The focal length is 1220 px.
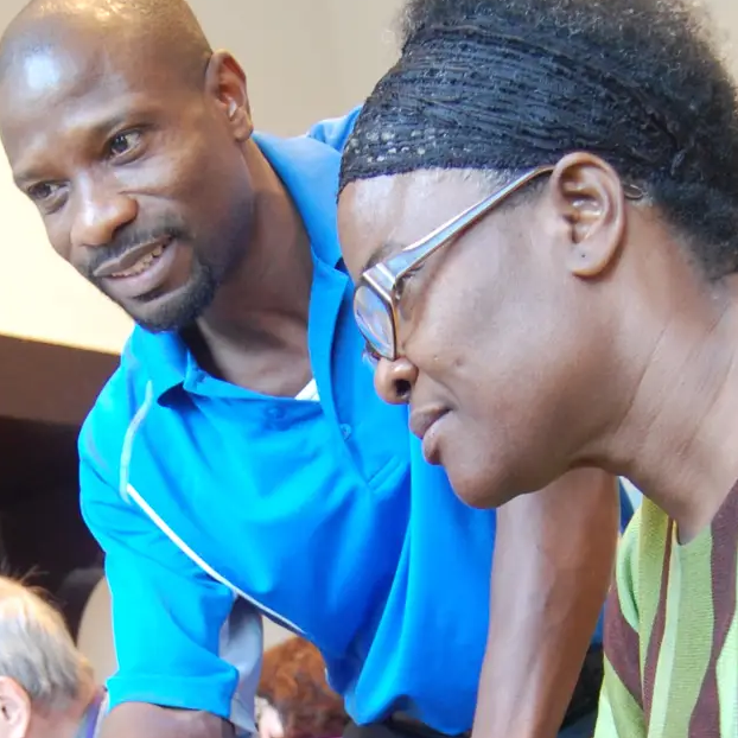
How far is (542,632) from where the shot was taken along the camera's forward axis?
89 cm

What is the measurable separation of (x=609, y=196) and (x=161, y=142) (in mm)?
514

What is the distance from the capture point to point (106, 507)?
1.15 meters

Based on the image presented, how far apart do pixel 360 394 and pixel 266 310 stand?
0.12 m

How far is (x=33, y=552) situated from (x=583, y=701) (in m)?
1.52

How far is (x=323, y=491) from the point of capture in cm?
106

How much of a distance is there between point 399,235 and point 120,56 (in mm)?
473

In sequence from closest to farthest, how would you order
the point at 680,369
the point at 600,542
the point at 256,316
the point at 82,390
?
the point at 680,369, the point at 600,542, the point at 256,316, the point at 82,390

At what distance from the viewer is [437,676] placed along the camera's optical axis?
3.37ft

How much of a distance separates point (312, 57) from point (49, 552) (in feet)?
4.91

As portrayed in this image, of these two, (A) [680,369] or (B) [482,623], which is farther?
(B) [482,623]

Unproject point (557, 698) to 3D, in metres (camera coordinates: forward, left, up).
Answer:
(0.89, -0.14, -0.24)

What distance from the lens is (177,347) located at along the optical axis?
1.13 metres

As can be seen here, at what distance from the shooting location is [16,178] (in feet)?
3.29

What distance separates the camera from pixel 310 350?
1.08 metres

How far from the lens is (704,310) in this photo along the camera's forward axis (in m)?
0.61

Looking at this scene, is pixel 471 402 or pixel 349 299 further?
pixel 349 299

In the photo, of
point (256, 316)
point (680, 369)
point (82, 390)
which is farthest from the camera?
point (82, 390)

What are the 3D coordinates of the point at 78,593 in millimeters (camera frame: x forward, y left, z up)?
(2325, 555, -430)

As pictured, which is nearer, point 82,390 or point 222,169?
point 222,169

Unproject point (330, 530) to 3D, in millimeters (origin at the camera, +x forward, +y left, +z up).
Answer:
(1069, 34, -143)

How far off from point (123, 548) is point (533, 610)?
16.9 inches

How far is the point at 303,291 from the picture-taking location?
3.66ft
